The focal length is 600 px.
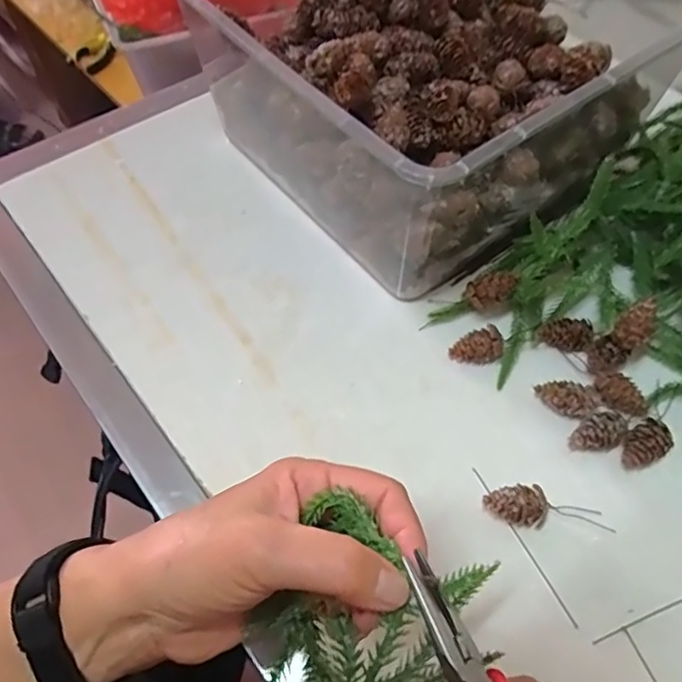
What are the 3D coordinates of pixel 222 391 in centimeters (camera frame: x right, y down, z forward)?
(-8.0, 3.4, 40.7)

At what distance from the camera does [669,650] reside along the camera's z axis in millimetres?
321

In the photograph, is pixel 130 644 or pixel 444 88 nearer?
pixel 130 644

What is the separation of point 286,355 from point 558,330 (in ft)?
0.62

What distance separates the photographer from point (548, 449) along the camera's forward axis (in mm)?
385

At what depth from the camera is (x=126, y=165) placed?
1.720ft

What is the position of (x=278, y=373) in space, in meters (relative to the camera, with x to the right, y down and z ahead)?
(-0.043, 0.023, 0.414)

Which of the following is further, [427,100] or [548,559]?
[427,100]

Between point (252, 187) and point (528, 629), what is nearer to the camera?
point (528, 629)

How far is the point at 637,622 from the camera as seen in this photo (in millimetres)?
328

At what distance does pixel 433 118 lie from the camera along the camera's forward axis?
402 millimetres

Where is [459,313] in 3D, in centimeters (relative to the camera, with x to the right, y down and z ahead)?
(8.6, -2.0, 43.5)

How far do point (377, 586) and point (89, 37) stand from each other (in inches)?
44.78

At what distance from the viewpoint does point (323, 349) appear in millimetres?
425

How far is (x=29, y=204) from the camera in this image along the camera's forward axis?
492mm

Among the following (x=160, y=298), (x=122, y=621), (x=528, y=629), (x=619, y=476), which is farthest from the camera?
(x=160, y=298)

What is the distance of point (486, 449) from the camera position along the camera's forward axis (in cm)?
38.3

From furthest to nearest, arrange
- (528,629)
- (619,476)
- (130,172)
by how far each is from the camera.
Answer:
(130,172), (619,476), (528,629)

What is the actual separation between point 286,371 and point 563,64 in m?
0.28

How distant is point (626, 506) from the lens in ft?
1.20

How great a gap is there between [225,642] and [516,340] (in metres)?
0.27

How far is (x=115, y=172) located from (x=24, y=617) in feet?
1.22

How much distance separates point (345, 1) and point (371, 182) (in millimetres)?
180
